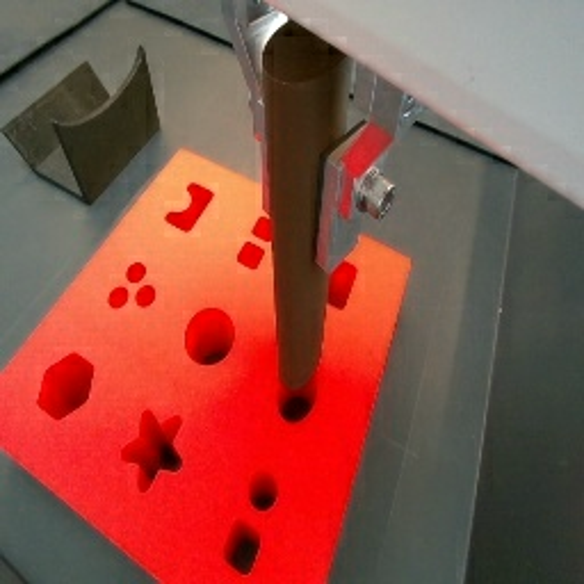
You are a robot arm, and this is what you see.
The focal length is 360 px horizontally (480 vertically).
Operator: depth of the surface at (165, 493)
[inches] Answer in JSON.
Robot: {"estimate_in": 8.1}
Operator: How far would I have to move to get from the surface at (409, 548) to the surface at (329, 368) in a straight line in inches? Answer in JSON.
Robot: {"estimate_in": 4.2}
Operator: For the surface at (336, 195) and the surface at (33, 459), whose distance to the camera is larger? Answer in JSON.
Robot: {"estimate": "surface at (33, 459)"}
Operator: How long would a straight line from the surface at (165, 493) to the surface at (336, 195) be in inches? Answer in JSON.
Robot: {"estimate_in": 6.5}
